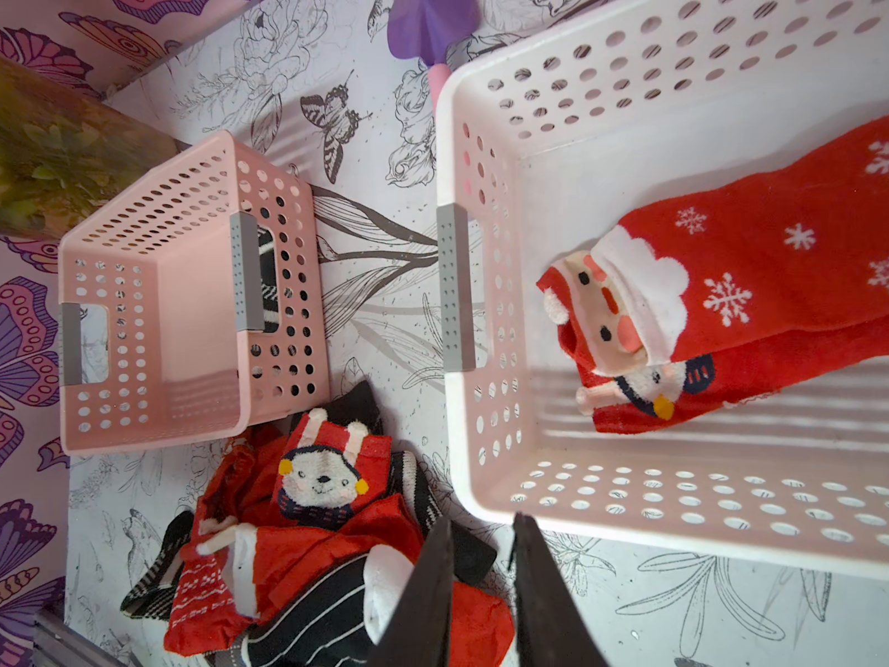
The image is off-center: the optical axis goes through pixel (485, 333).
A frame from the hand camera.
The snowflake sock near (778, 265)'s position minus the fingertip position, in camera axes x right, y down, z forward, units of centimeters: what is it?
(13.9, -7.7, 8.0)
